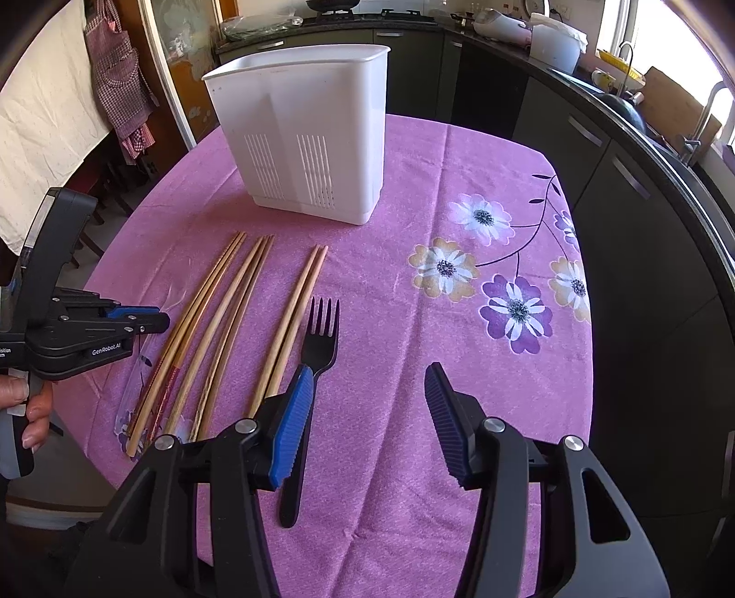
Say which is more distant from the camera: the spot at (x=402, y=532) or the spot at (x=127, y=366).
spot at (x=127, y=366)
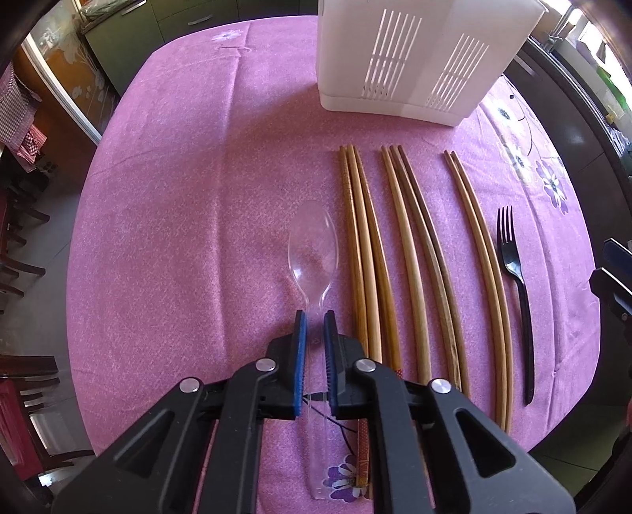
Say which is more distant from the camera: the spot at (x=473, y=340) or the spot at (x=252, y=68).
spot at (x=252, y=68)
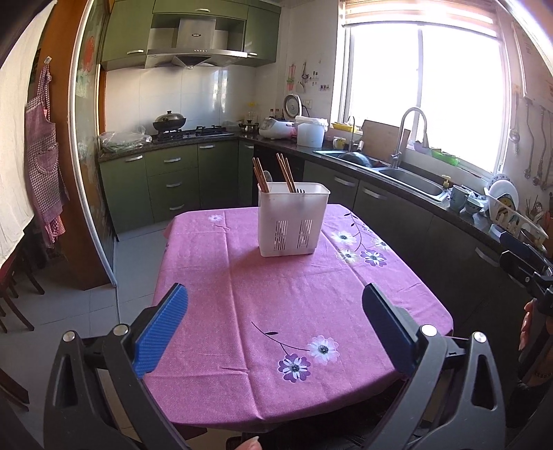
Say which is more distant from the camera: the spot at (x=438, y=323) or the spot at (x=294, y=159).
spot at (x=294, y=159)
